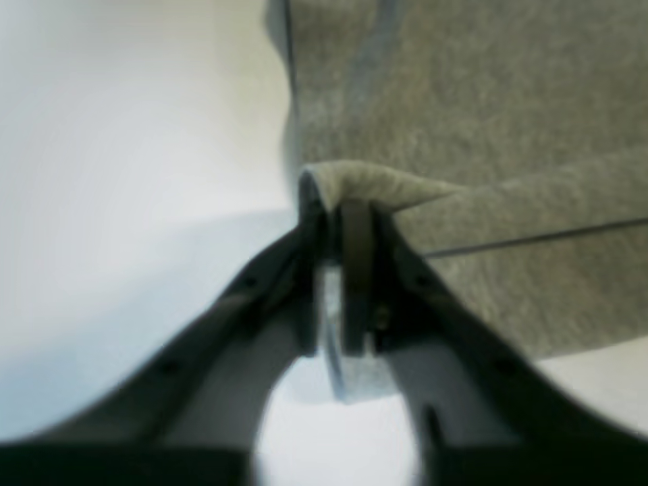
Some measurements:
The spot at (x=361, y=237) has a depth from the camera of 0.10 meters.
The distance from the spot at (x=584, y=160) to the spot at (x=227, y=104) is 0.16 meters.
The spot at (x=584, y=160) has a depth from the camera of 0.16 meters.
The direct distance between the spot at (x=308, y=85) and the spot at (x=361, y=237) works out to 0.10 meters.
